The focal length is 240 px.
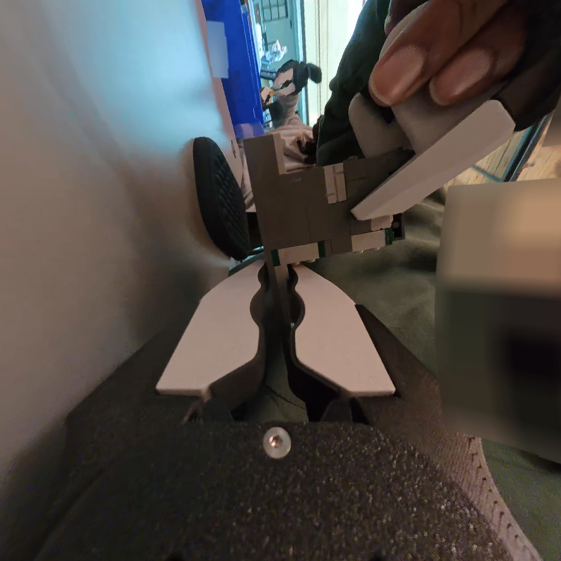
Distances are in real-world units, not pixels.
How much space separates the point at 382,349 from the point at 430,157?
0.072 meters

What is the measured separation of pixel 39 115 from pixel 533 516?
33.2 centimetres

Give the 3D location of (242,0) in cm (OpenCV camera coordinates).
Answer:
(-23.9, -175.6, 147.4)

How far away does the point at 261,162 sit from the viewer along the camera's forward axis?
0.101 m

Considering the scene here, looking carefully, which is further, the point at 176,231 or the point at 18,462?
the point at 176,231

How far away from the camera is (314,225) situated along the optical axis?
0.109 m

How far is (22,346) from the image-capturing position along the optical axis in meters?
0.072

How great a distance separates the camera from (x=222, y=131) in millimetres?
421

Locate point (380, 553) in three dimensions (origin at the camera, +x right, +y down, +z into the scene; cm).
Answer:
(1.6, 4.3, 3.7)

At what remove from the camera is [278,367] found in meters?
0.190

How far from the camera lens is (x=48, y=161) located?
8.9 centimetres

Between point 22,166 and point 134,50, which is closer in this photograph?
point 22,166

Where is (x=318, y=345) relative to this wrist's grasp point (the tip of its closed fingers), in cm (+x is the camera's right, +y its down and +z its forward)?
(1.4, 3.0, -6.7)

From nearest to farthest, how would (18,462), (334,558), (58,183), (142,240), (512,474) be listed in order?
(334,558), (18,462), (58,183), (142,240), (512,474)

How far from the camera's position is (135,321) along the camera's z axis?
12.4cm

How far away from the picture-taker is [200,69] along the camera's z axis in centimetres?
32.9

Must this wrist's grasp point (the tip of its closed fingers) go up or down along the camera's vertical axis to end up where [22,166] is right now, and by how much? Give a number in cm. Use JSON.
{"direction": "up", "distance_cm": 3.0}

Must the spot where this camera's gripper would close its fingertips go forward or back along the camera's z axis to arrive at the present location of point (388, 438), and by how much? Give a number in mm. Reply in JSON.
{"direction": "back", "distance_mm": 93}

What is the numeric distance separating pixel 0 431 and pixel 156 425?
4.9cm

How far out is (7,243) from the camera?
73 millimetres

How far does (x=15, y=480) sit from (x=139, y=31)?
0.869 feet

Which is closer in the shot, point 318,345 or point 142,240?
point 318,345

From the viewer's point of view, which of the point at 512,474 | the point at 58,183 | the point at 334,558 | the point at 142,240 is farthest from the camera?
the point at 512,474

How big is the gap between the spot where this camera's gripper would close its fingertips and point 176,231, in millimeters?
95

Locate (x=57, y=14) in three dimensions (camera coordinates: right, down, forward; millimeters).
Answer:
(-99, -118, 104)

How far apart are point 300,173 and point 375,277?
191mm
